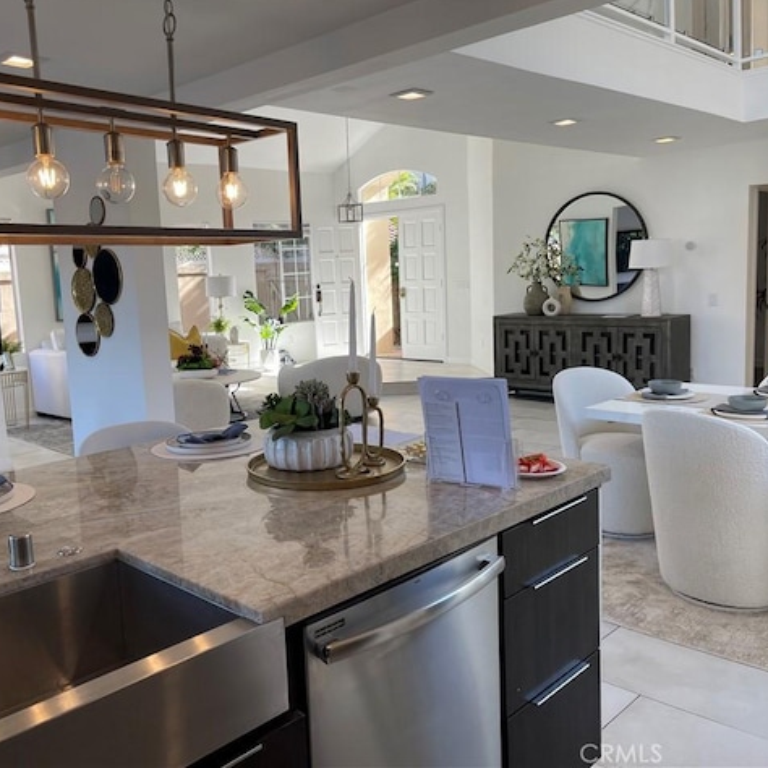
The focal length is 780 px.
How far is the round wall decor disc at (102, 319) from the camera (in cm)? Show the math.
Opposite edges: (100, 301), (109, 337)
True span ≈ 22.7 cm
Span in pixels = √((109 − 100)² + (337 − 301)²) = 37 px
Depth = focal length × true span ÷ span in pixels = 780 × 22.7 ÷ 37 = 478.5 cm
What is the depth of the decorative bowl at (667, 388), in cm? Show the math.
Opposite edges: (647, 387), (682, 387)
True span ≈ 19.0 cm
Span in pixels = 682 − 647 = 35 px
Depth = focal length × true span ÷ span in pixels = 780 × 19.0 ÷ 35 = 423.4 cm
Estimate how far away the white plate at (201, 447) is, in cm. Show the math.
Opposite edges: (164, 450), (253, 442)
True span ≈ 29.0 cm
Span in pixels = √((253 − 164)² + (450 − 442)²) = 89 px
Depth = focal length × true span ÷ span in pixels = 780 × 29.0 ÷ 89 = 254.2 cm
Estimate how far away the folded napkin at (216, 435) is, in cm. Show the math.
Opposite edges: (177, 443), (247, 427)
True span ≈ 24.0 cm
Span in pixels = √((247 − 177)² + (443 − 427)²) = 72 px
Depth = focal length × true span ÷ span in pixels = 780 × 24.0 ÷ 72 = 260.0 cm
